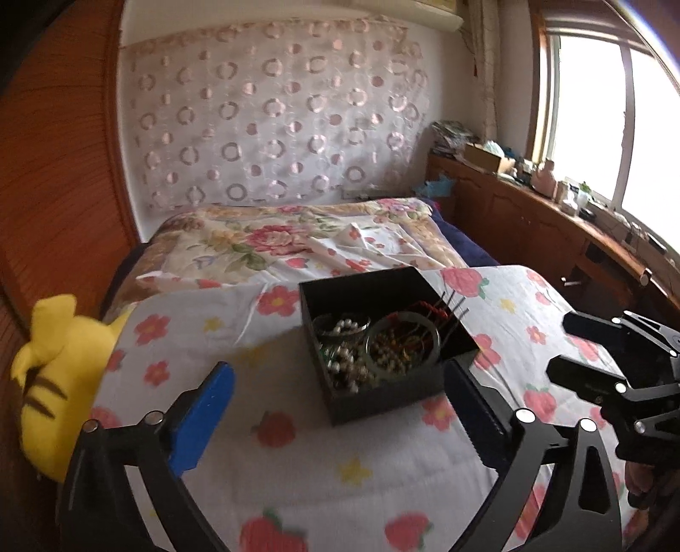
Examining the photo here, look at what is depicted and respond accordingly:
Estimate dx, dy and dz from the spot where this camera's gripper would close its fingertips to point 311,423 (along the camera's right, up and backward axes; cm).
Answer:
(-2.3, -7.6, -6.4)

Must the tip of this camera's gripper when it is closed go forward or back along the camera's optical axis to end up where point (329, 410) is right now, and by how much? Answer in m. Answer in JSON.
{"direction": "forward", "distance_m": 0.062}

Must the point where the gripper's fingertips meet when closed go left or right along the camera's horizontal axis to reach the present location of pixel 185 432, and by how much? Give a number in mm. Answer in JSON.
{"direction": "left", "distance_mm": 48}

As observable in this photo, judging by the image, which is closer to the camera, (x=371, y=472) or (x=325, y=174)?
(x=371, y=472)

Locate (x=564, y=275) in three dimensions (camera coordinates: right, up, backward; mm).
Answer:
(1151, 67, -968)

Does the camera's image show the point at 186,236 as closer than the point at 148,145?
Yes

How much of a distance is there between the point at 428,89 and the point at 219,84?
1.588 m

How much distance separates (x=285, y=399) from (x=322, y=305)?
0.102 metres

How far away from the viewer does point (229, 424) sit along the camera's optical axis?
185 millimetres

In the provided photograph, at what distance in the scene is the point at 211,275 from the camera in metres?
0.792

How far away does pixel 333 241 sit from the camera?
0.993 m

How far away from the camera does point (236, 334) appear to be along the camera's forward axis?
0.266m

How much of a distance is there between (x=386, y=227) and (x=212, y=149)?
1391 mm

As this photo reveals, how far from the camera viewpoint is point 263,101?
1415 mm

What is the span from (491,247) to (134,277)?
74.15 inches

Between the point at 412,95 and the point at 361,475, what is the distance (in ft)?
7.359

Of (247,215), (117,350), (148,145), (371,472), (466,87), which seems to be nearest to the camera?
(371,472)

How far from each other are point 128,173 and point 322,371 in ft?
7.269

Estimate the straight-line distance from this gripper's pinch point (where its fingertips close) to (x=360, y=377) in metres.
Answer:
0.093

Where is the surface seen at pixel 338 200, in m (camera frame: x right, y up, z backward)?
(-0.008, 0.716, -2.042)

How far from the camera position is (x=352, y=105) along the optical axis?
1.573 metres

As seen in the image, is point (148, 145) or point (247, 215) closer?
point (247, 215)

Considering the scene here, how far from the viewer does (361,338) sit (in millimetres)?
239

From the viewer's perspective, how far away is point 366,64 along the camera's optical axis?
4.517 ft

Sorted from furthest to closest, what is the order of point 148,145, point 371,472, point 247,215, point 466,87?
point 466,87 → point 148,145 → point 247,215 → point 371,472

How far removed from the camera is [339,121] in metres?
1.642

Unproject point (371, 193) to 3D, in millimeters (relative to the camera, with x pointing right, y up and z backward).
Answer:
(258, 777, -2022)
